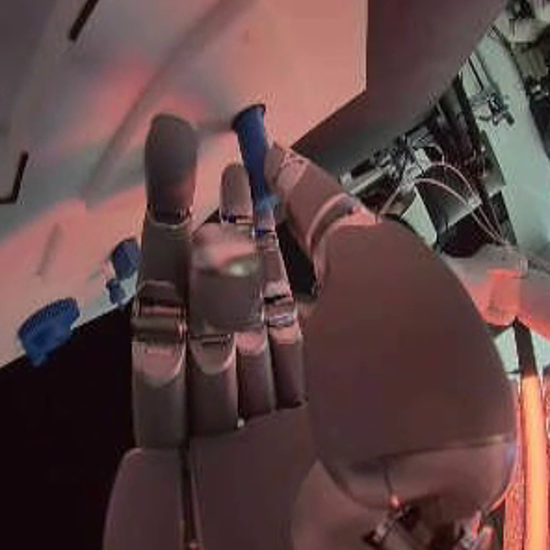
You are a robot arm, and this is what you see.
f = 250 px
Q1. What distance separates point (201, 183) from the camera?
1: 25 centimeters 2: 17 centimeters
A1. 2

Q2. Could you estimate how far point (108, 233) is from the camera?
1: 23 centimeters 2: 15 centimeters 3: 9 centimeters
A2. 2

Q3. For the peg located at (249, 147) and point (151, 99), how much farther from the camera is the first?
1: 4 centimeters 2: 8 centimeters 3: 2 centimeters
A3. 1

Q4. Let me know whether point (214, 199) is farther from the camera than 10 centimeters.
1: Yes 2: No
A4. 1

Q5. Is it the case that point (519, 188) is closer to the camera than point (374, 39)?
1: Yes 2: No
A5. 2

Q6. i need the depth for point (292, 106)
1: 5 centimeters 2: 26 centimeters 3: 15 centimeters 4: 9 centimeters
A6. 3

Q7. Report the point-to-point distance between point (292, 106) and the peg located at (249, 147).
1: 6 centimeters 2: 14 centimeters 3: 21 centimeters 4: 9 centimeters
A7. 1

